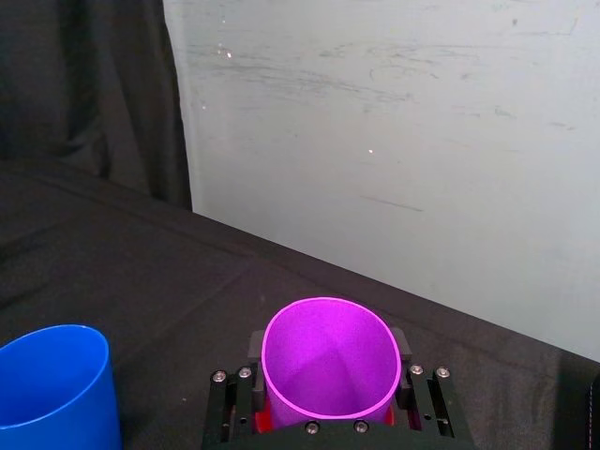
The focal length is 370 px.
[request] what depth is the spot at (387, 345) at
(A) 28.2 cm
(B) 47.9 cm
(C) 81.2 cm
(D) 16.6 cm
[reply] D
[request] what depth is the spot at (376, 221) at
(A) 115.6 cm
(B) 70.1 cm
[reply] B
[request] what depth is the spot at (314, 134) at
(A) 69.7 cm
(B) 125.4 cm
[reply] A
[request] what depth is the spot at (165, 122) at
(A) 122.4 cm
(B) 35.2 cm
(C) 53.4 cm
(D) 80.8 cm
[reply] D
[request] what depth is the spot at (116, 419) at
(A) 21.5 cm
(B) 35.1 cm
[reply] A
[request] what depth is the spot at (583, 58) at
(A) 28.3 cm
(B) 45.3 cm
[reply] B
